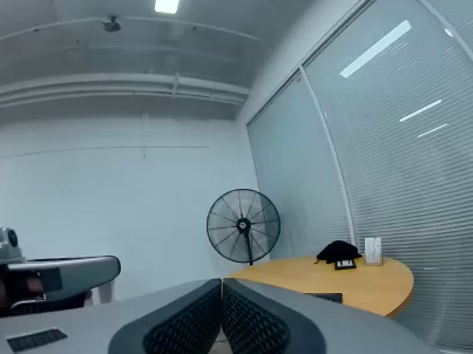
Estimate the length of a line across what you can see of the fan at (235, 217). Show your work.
True size ≈ 80.8 cm
Opposite edges: (217, 199), (269, 251)
Size in the image = √((269 - 217)² + (251 - 199)²) = 74 px
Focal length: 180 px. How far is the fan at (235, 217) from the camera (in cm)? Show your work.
Distance = focal length · true size / size in the image = 180 · 80.8 / 74 = 196.5 cm
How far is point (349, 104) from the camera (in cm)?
104.1
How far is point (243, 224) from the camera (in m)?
1.83
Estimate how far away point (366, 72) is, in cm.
86.6
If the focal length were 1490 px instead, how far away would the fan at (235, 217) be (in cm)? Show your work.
Distance = focal length · true size / size in the image = 1490 · 80.8 / 74 = 1626.9 cm
